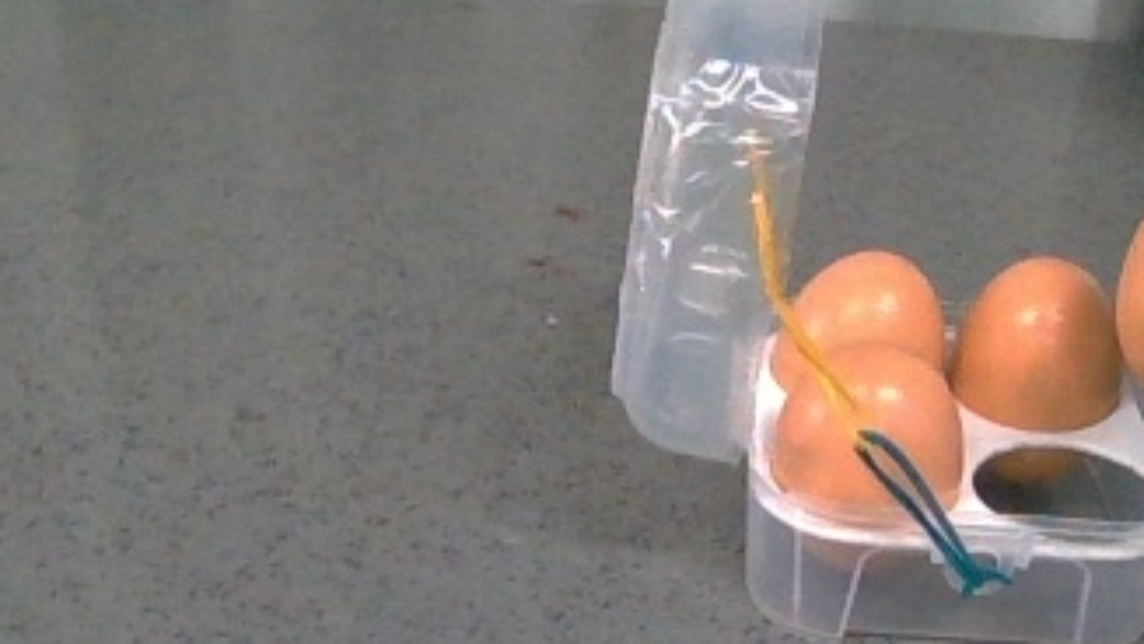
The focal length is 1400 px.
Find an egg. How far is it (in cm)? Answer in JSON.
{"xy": [897, 390], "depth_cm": 29.9}
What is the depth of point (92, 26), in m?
0.688
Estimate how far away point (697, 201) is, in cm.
26.9
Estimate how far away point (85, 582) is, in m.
0.323
